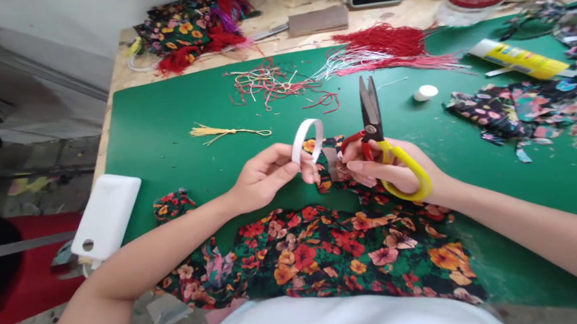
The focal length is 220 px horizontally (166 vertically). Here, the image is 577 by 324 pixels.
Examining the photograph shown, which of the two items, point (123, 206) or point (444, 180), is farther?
point (123, 206)

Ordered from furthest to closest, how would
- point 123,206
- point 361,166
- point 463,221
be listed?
1. point 123,206
2. point 463,221
3. point 361,166

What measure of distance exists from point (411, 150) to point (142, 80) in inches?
18.42

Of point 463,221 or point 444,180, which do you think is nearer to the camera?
point 444,180

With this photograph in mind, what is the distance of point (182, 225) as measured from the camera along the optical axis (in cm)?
26.4

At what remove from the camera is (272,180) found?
9.01 inches

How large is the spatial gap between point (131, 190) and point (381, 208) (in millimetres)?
348

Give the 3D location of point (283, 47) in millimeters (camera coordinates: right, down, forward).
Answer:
(-8, -254, 334)

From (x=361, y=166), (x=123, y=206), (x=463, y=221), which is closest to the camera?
(x=361, y=166)

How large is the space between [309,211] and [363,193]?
2.84 inches

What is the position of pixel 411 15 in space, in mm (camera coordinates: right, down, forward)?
(185, -292, 315)

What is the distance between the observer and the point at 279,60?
1.077 feet

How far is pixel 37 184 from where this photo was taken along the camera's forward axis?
1347 millimetres

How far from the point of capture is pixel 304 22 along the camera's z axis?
326 millimetres

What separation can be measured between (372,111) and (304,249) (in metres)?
0.22

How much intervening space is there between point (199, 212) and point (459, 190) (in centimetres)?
27.4

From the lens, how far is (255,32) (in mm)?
343

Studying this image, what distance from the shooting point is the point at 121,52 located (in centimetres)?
38.2

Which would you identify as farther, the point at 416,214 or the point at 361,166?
the point at 416,214

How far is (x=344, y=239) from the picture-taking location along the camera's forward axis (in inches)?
10.99

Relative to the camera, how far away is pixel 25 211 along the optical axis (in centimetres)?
130.5

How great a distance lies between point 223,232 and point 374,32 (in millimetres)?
432

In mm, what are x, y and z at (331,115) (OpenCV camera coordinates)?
(61, -90, 316)
